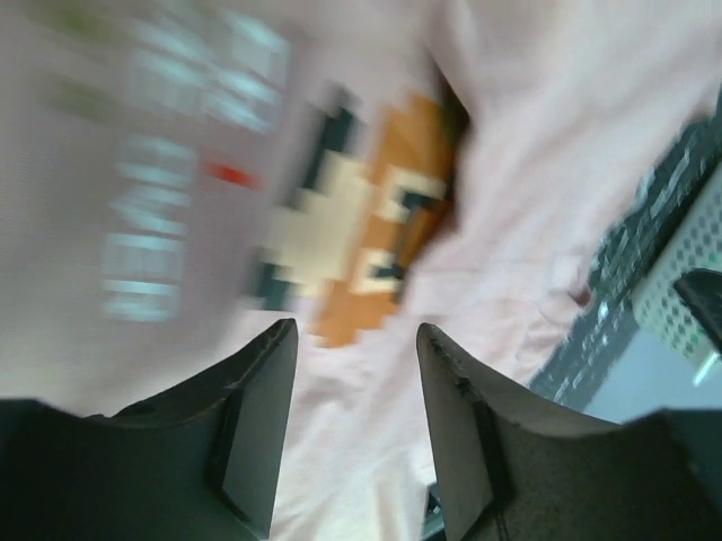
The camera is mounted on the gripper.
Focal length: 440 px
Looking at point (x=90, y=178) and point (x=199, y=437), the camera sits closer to point (x=199, y=437).
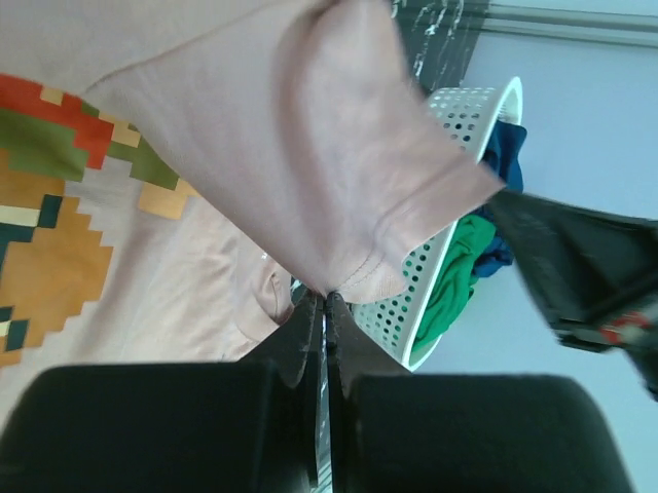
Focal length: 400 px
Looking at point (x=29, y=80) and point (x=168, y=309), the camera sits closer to point (x=29, y=80).
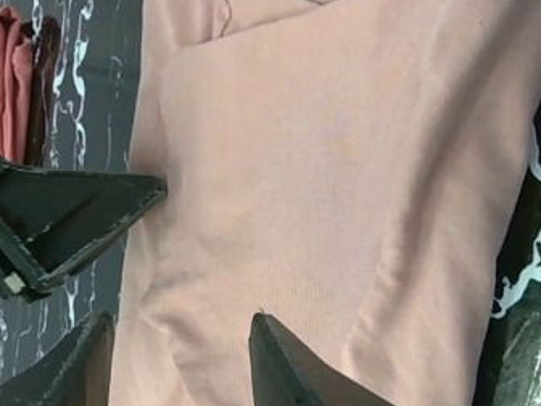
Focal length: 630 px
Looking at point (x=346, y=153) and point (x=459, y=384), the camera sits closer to point (x=459, y=384).
